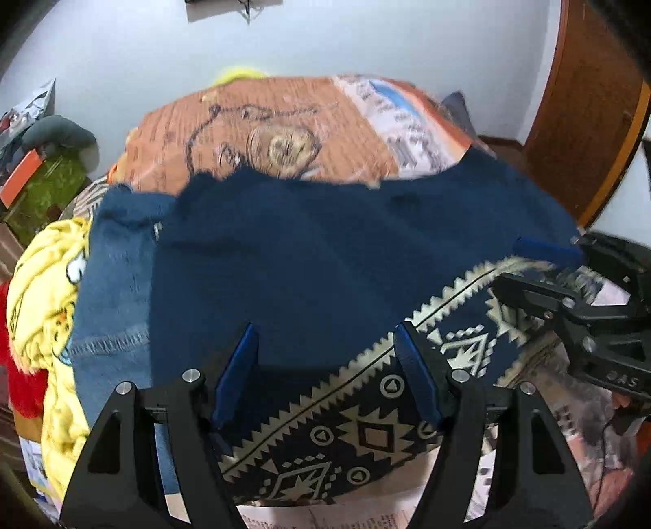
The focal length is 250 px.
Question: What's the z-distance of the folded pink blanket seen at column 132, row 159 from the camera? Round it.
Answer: There isn't a folded pink blanket in this view.

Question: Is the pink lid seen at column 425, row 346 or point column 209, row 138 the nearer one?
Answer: I don't see any pink lid in this image.

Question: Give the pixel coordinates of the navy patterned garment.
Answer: column 304, row 252

